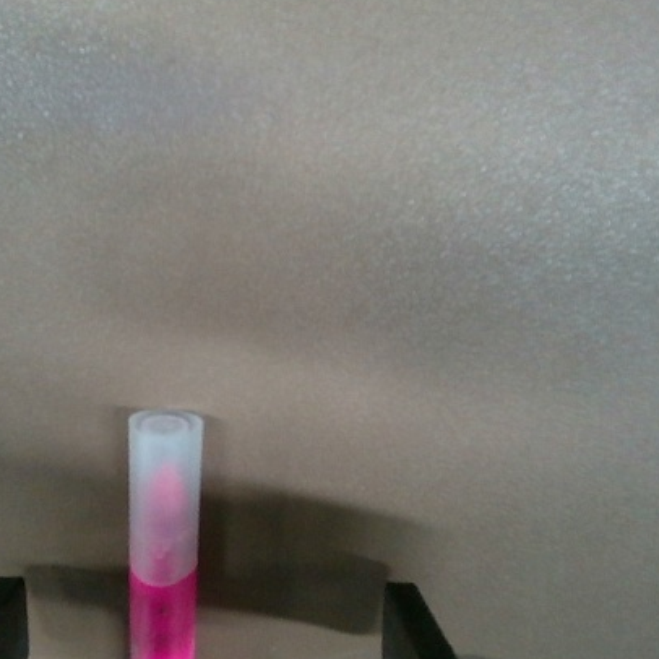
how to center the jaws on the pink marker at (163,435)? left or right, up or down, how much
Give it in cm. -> Move the gripper 1 centimeter left and 5 centimeters up.
